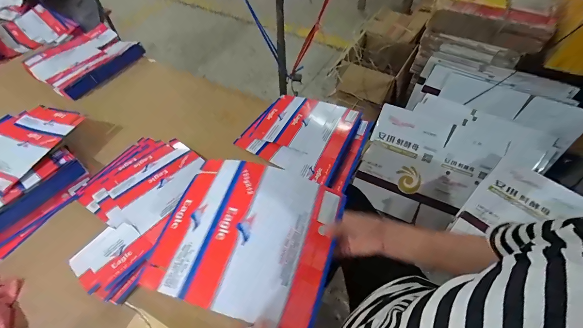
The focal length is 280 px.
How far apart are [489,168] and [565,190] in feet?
0.891

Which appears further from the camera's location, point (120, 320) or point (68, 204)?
point (68, 204)

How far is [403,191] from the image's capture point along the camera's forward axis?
1419mm

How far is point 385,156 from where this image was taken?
4.810 feet

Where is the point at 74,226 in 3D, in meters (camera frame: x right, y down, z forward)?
(-0.531, 0.154, 0.681)

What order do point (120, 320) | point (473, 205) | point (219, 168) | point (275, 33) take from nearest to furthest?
point (219, 168) < point (120, 320) < point (473, 205) < point (275, 33)

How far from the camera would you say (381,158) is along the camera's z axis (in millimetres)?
1470

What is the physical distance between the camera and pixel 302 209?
0.468 metres

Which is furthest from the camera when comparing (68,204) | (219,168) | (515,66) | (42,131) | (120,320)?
(515,66)

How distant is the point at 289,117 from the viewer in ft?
2.914

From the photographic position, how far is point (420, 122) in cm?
141.8

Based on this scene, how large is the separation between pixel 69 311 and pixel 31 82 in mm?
865

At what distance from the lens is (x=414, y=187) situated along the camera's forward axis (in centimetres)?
139.9

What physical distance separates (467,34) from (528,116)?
0.501 meters

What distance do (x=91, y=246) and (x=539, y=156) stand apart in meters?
1.745

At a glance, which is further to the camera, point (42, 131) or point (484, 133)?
point (484, 133)

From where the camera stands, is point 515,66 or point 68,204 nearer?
point 68,204

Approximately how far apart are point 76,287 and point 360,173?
1224mm

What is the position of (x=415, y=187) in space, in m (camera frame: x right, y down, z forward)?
(0.626, 0.118, 1.398)

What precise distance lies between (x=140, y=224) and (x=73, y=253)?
0.166 metres

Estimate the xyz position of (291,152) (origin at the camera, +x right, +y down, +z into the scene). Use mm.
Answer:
(-1, -33, 781)

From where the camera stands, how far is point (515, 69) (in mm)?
1386

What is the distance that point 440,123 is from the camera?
4.621ft
